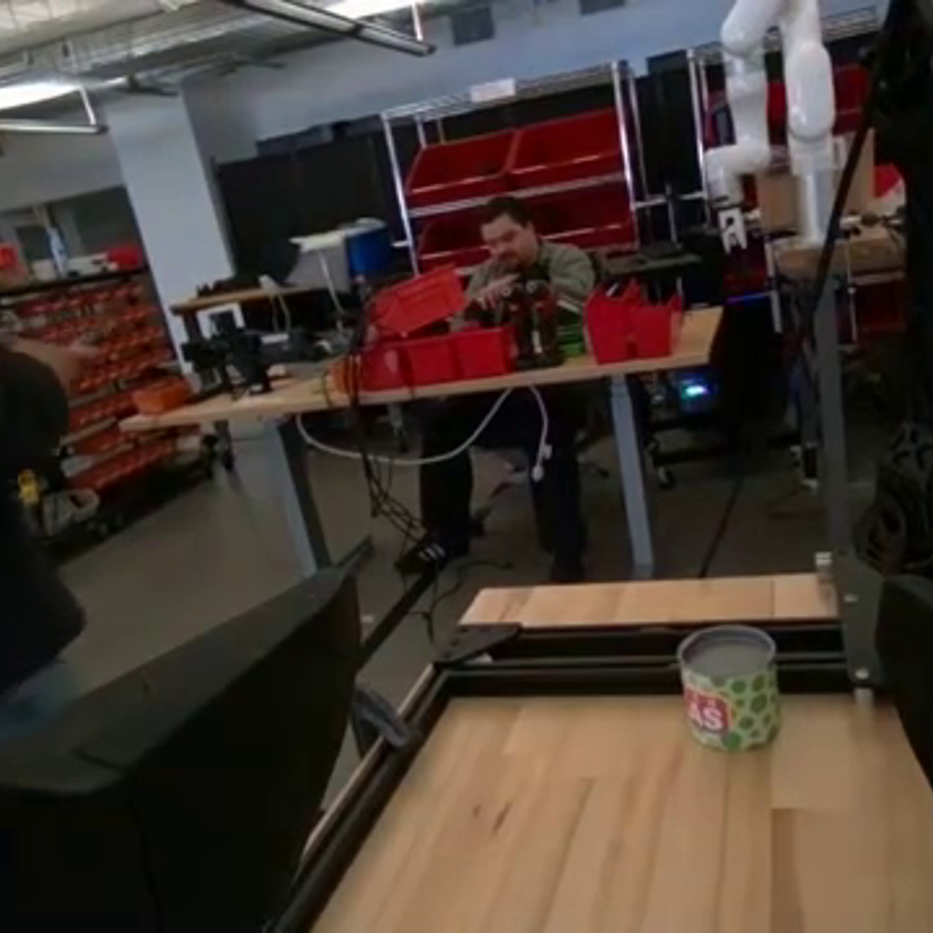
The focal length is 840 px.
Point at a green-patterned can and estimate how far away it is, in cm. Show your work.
Location: (726, 656)
Endpoints: (724, 629), (737, 750)
Apparent size = √((737 − 724)² + (750 − 629)²) = 122 px
Real size ≈ 8.0 cm
Distance from the camera = focal length × real size ÷ apparent size = 840 × 8.0 ÷ 122 = 55.1 cm
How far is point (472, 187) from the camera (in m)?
3.679
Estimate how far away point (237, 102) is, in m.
4.814
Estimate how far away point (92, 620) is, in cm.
308.8
